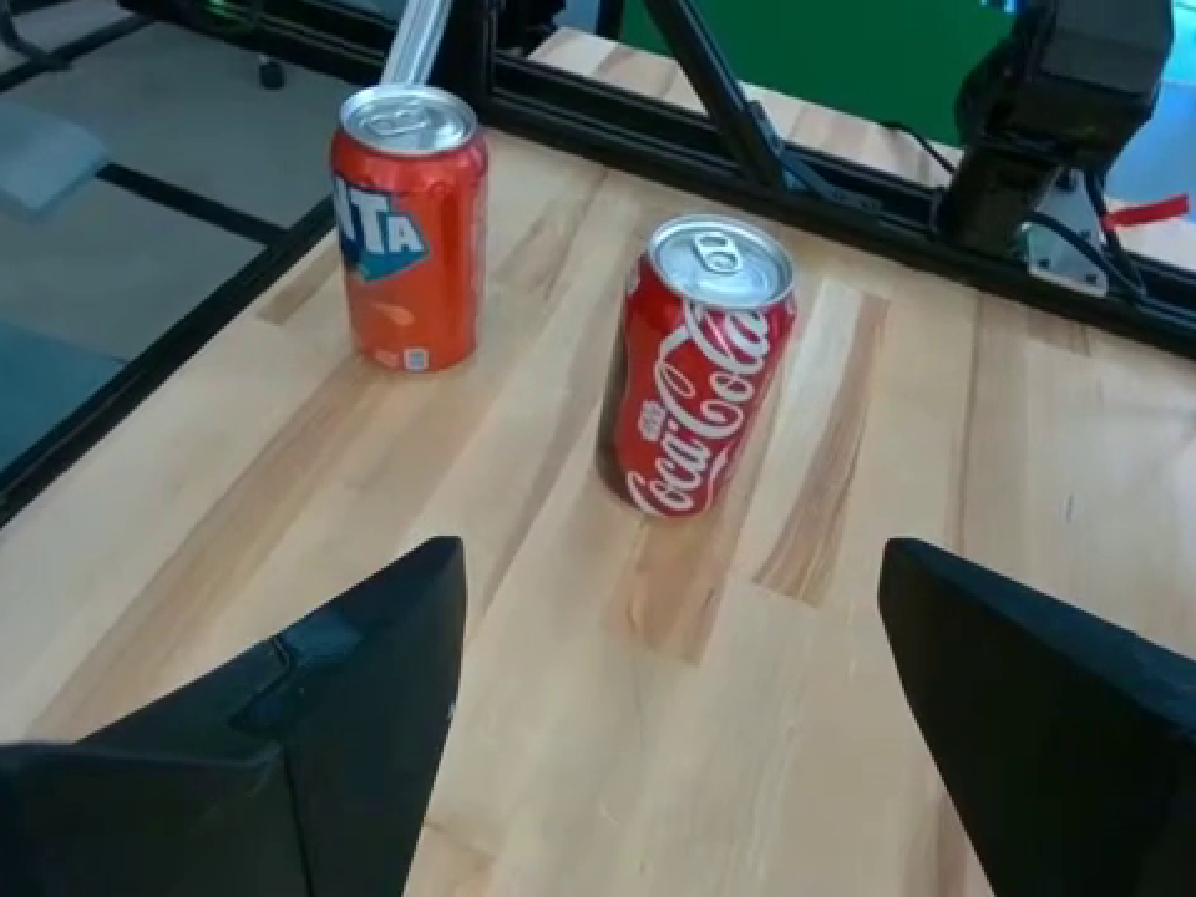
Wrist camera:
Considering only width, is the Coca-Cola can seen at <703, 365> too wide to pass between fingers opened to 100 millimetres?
Nope
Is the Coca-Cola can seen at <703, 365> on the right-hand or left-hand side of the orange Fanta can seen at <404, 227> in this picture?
Right
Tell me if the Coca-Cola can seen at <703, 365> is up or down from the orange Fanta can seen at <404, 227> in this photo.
Down
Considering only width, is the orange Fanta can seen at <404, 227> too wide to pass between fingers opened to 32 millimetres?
Yep
